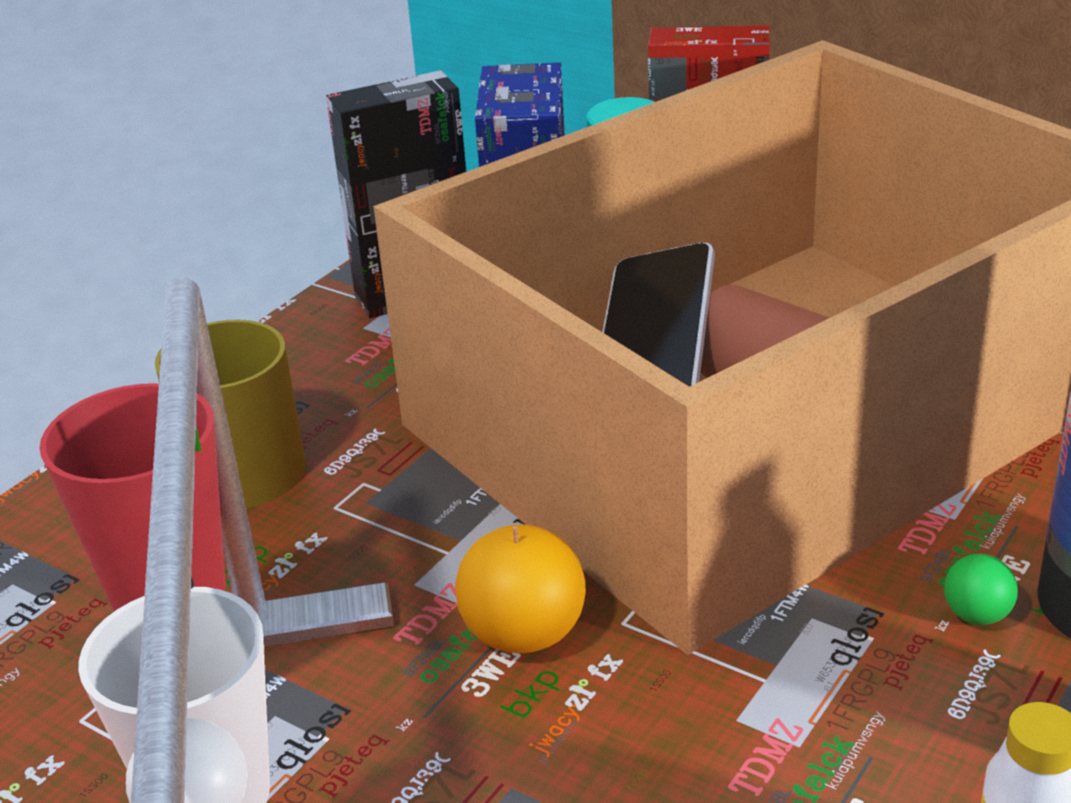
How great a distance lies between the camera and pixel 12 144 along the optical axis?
3002 millimetres

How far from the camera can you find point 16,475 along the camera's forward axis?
6.822 feet

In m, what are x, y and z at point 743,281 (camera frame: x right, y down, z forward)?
(0.163, -0.094, 1.195)

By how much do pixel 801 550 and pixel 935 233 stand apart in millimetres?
344

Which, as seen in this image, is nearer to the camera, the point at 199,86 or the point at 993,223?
the point at 993,223

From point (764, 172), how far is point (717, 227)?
0.186 feet

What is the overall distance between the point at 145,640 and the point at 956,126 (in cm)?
73.0

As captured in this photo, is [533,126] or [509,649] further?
[533,126]

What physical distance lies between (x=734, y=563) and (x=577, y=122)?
1527 mm

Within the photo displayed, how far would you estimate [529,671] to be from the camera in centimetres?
85.7

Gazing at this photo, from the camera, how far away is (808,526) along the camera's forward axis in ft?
2.880

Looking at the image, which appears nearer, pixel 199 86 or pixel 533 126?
pixel 533 126

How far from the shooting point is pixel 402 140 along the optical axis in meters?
1.119

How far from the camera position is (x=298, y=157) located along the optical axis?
287.6 cm

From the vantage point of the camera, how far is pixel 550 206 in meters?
1.043

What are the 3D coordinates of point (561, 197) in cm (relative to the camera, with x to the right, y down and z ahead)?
(1.8, -14.0, 104.6)

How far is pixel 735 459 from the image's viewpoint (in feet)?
2.650
